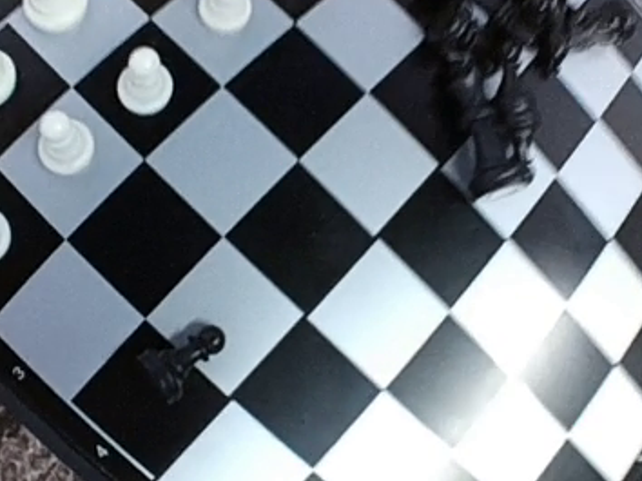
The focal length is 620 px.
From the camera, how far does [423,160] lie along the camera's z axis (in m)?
0.191

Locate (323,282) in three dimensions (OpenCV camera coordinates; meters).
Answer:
(0.001, 0.012, 0.179)

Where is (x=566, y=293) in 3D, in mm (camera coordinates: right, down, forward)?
(83, 17, 199)

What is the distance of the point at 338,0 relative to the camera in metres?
0.191

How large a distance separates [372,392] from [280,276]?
0.143ft

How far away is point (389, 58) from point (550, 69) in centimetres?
6.2

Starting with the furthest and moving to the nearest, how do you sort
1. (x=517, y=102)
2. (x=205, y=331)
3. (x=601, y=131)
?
(x=601, y=131), (x=517, y=102), (x=205, y=331)

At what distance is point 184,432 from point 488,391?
9.4cm

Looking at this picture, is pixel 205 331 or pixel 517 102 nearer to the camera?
pixel 205 331

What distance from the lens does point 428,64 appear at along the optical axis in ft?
0.645

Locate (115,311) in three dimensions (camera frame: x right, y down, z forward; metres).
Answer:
(-0.057, 0.019, 0.164)

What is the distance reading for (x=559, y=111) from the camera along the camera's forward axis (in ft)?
0.681

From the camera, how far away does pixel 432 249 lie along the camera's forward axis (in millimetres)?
189

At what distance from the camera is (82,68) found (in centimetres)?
16.9

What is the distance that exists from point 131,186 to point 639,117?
0.611ft

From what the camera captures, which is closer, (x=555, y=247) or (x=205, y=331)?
(x=205, y=331)

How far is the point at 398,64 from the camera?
0.194 meters

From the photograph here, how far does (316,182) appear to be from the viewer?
0.598ft

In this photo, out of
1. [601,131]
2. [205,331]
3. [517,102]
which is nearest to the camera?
[205,331]

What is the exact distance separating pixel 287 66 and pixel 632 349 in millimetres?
154

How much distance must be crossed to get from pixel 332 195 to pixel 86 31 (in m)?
0.089

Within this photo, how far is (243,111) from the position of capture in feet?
0.589

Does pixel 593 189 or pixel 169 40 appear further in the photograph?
pixel 593 189
